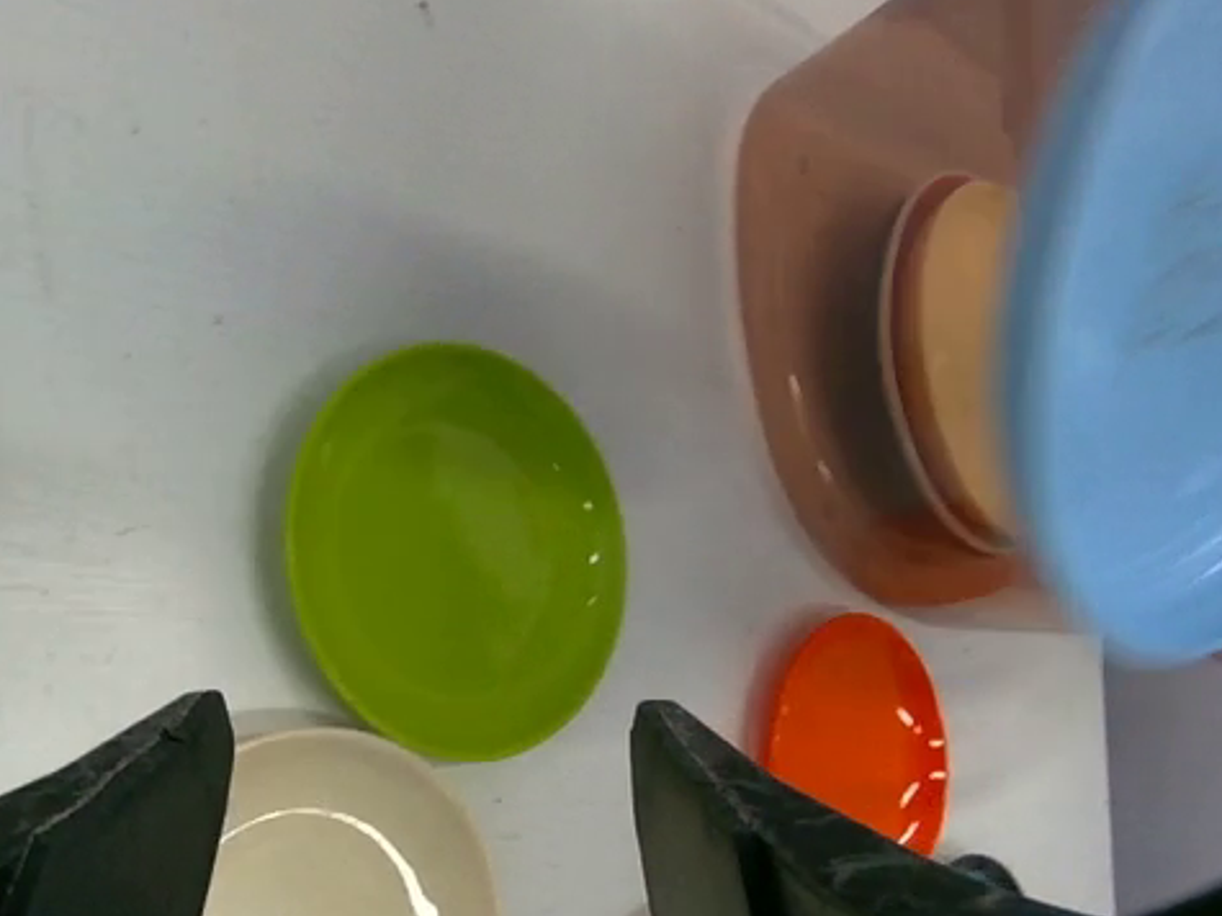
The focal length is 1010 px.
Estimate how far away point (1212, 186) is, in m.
0.24
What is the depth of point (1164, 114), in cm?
21.8
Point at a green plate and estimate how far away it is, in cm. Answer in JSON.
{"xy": [456, 526], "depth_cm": 37.5}
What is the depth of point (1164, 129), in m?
0.22
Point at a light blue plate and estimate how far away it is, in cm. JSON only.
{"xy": [1153, 338], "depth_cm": 24.9}
